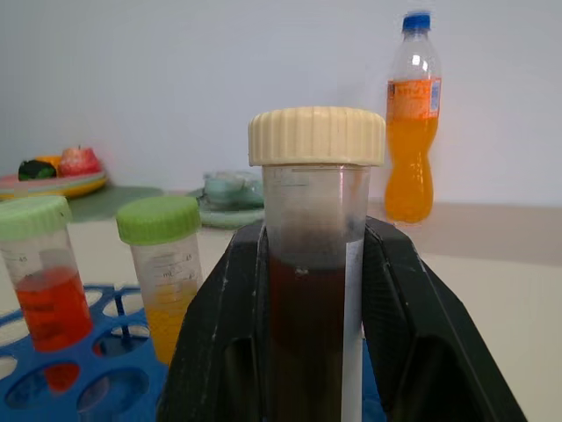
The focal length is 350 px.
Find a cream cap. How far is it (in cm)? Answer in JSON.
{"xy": [303, 135], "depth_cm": 7.1}
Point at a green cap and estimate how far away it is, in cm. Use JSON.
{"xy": [159, 220], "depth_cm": 14.5}
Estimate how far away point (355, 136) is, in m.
0.07
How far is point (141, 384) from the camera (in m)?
0.16
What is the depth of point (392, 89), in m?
0.42
